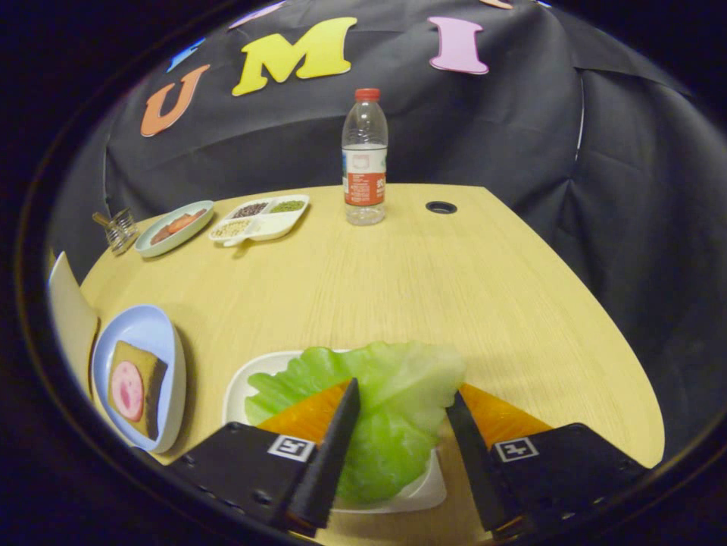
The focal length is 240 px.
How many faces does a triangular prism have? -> Five faces.
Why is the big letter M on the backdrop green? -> It's actually yellow, not green.
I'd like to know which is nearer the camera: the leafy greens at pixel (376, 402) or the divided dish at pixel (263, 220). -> Going with the leafy greens.
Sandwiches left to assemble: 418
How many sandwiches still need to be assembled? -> There are 418 sandwiches left to assemble.
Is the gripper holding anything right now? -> Yes, it has a piece of leafy lettuce between its jaws.
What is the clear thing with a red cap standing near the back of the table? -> It's a plastic bottle with a label around it.
